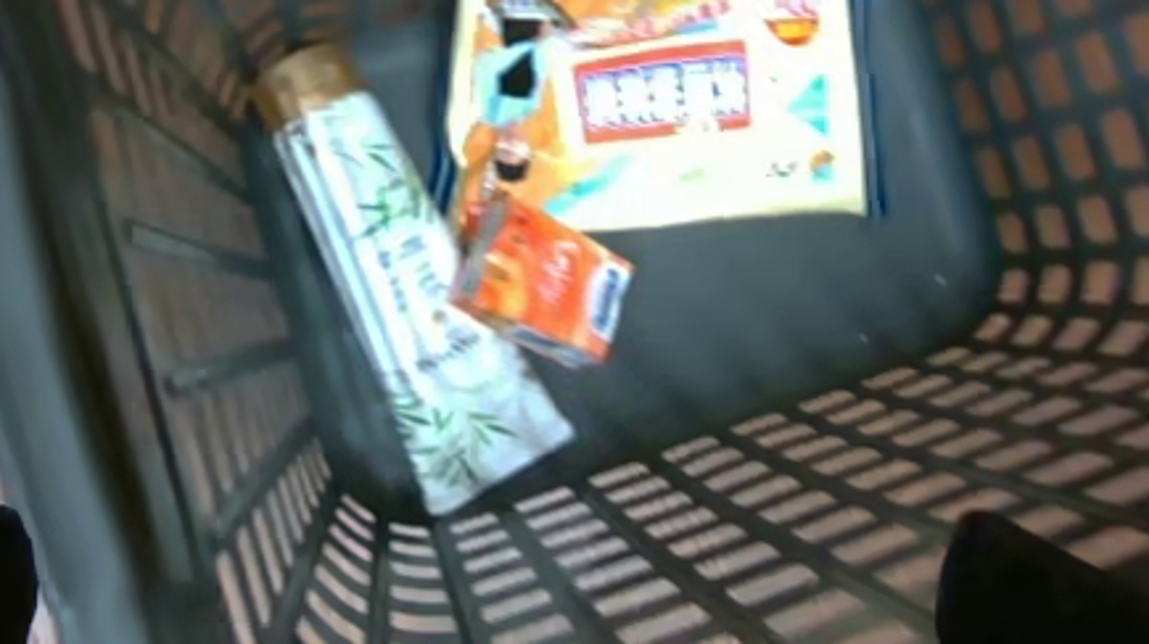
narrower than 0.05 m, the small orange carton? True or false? false
